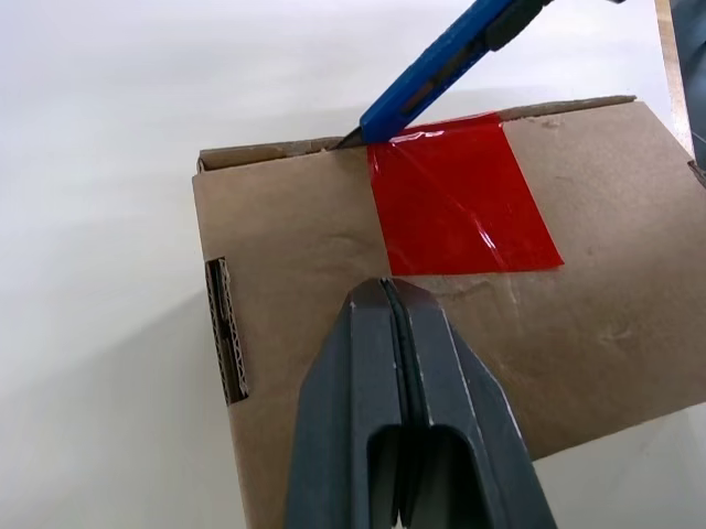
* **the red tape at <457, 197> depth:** 0.12m
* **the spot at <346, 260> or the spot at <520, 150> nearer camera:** the spot at <346, 260>
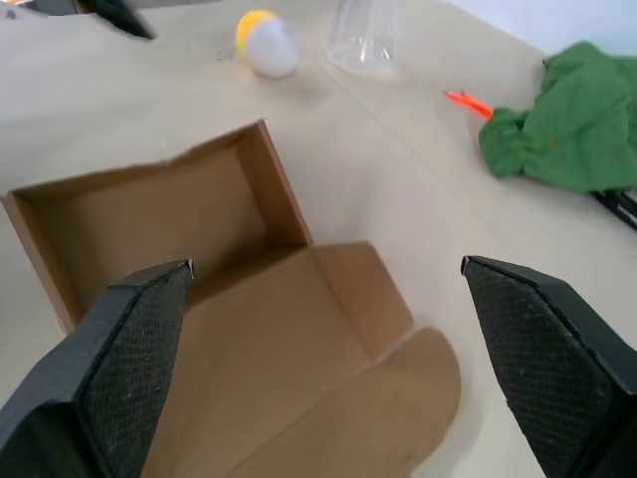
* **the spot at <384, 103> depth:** 0.48m
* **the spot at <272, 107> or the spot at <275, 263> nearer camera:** the spot at <275, 263>
